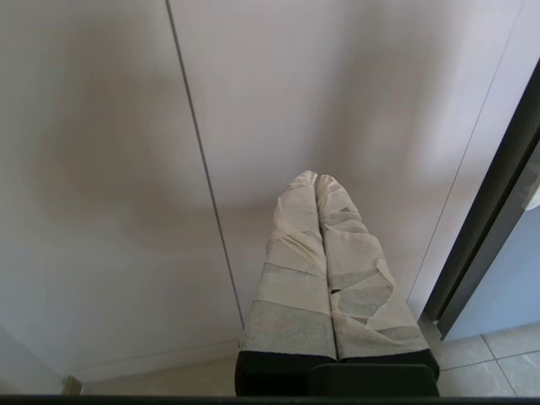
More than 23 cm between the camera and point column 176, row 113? yep
